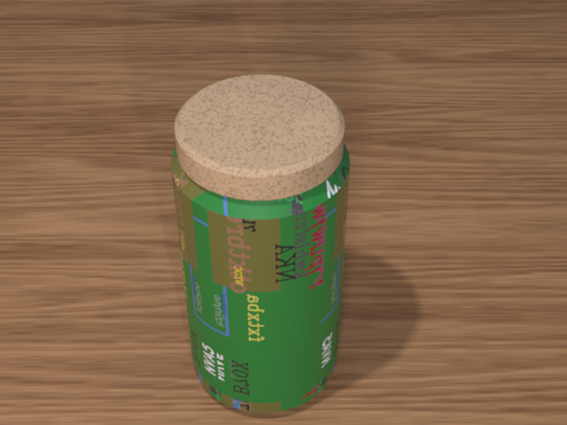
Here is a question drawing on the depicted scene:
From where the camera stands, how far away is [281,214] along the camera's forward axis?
32.4 cm

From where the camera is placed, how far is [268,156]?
0.319m

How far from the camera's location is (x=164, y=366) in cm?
43.3

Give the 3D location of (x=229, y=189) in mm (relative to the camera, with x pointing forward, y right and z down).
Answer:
(320, -20, -8)

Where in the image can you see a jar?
(261, 237)

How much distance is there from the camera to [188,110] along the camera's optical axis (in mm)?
341

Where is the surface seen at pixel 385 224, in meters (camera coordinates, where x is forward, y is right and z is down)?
(0.509, 0.060, 0.007)

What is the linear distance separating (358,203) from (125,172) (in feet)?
0.482

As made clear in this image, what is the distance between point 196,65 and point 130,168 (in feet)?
0.404

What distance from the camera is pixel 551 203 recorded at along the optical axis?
52.3 centimetres

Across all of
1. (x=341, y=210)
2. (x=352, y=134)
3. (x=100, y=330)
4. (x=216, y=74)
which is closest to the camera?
(x=341, y=210)

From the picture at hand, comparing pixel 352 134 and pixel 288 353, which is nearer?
pixel 288 353

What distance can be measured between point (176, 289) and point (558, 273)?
0.209m

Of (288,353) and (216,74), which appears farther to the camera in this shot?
(216,74)

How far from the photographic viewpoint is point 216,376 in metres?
0.398

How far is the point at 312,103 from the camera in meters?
0.345

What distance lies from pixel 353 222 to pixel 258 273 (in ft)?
0.579

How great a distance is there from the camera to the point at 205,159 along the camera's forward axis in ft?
1.046
